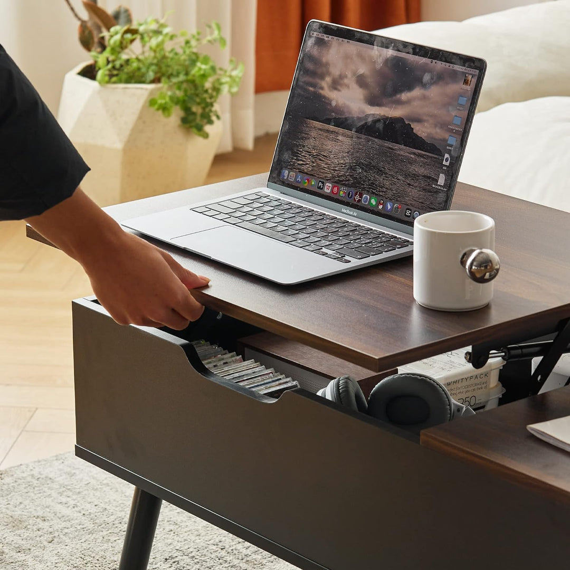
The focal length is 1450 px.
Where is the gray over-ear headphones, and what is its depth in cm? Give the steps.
Position in the image: (400, 400)
Opposite edges: (320, 390), (474, 412)
Span in the image = √((474 − 320)² + (412 − 390)²) = 156 px
Physical span ≈ 16.3 cm
Depth = focal length × physical span ÷ span in the image = 1450 × 16.3 ÷ 156 = 151.5 cm
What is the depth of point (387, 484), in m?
1.415
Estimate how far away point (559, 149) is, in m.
2.220
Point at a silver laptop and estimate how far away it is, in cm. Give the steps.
Position in the image: (342, 160)
Opposite edges: (222, 263), (473, 57)
Span in the image = √((473 − 222)² + (263 − 57)²) = 325 px
Physical span ≈ 36.7 cm
Depth = focal length × physical span ÷ span in the image = 1450 × 36.7 ÷ 325 = 163.7 cm
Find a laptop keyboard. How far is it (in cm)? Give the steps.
Position in the image: (304, 228)
Opposite edges: (191, 209), (410, 245)
Span in the image = √((410 − 191)² + (245 − 209)²) = 222 px
Physical span ≈ 25.0 cm
Depth = focal length × physical span ÷ span in the image = 1450 × 25.0 ÷ 222 = 163.3 cm
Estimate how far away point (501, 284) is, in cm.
148.7
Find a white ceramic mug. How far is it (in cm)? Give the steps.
Position in the image: (454, 260)
Opposite edges: (454, 211), (454, 310)
Span in the image = 310 − 211 = 99 px
Physical span ≈ 9.6 cm
Depth = focal length × physical span ÷ span in the image = 1450 × 9.6 ÷ 99 = 140.6 cm
